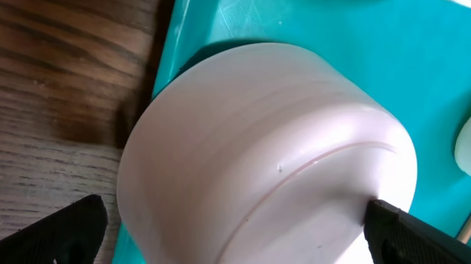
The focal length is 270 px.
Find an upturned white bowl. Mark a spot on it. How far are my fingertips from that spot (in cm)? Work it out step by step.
Where the fingertips would meet: at (233, 210), depth: about 9.5 cm
Upturned white bowl: at (269, 147), depth: about 6.8 cm
Ahead = object depth - fingertip depth = 6.8 - 9.5 = -2.7 cm
Right of the fingertips: about 0.9 cm
Down from the fingertips: about -2.5 cm
Straight-line distance = sqrt(ahead^2 + right^2 + down^2) = sqrt((-2.7)^2 + 0.9^2 + (-2.5)^2) = 3.8 cm
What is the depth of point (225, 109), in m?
0.078
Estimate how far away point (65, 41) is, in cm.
9.5
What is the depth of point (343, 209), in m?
0.083
